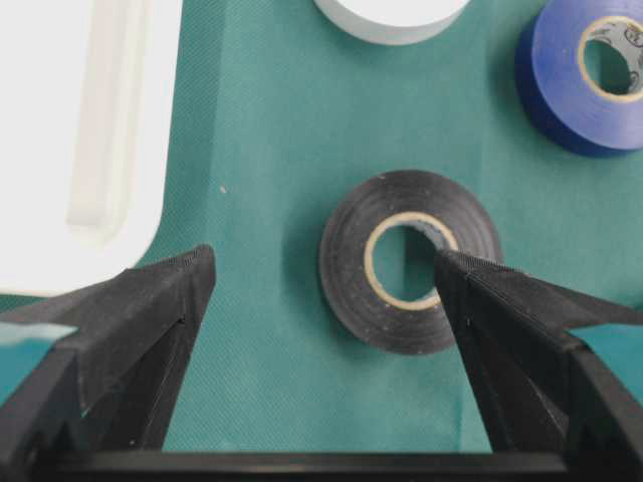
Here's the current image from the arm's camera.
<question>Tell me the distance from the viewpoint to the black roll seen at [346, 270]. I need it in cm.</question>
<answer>Approximately 23.8cm.</answer>
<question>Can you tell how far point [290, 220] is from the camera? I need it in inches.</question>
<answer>Approximately 10.0in.</answer>
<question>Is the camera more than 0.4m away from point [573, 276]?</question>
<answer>Nope.</answer>
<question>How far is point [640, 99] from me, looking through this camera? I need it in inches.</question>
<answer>Approximately 10.2in.</answer>
